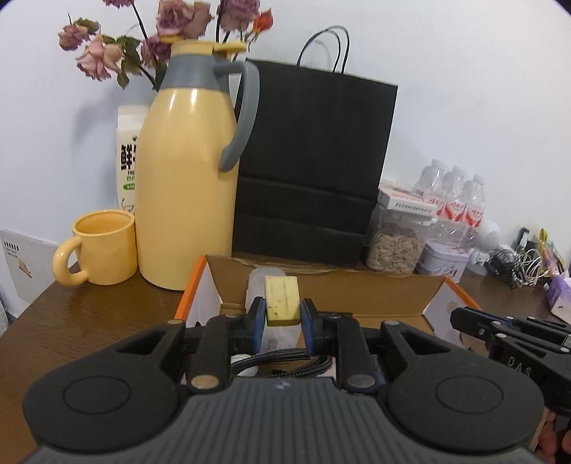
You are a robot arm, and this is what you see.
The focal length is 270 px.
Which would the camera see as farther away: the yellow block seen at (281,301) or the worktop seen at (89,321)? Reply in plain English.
Between the worktop seen at (89,321) and the yellow block seen at (281,301), the one that lies farther from the camera is the worktop.
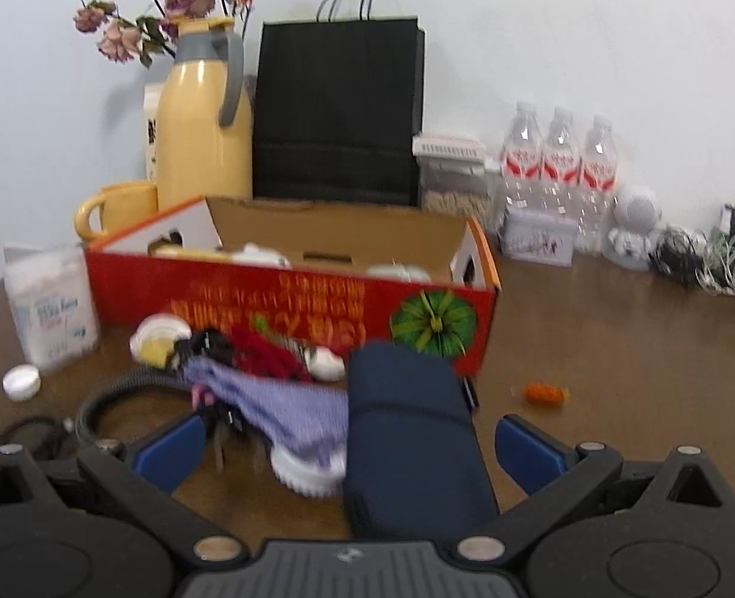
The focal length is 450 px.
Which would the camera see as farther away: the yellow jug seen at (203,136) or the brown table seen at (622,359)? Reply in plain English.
Between the brown table seen at (622,359) and the yellow jug seen at (203,136), the one that lies farther from the camera is the yellow jug.
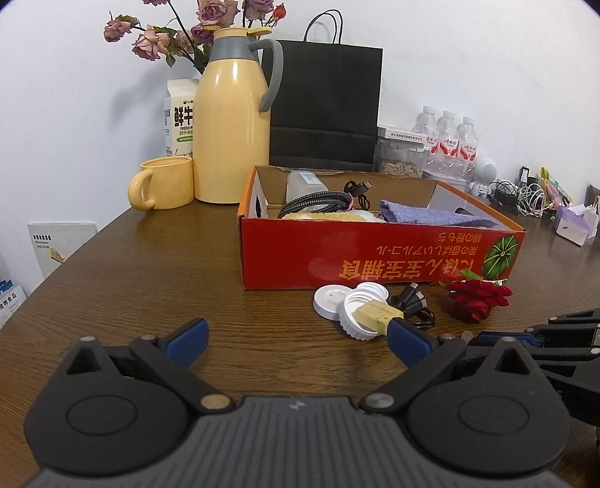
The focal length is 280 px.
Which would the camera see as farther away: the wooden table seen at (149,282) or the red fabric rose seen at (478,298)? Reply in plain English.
Between the red fabric rose seen at (478,298) and the wooden table seen at (149,282), the one that lies farther from the camera is the wooden table.
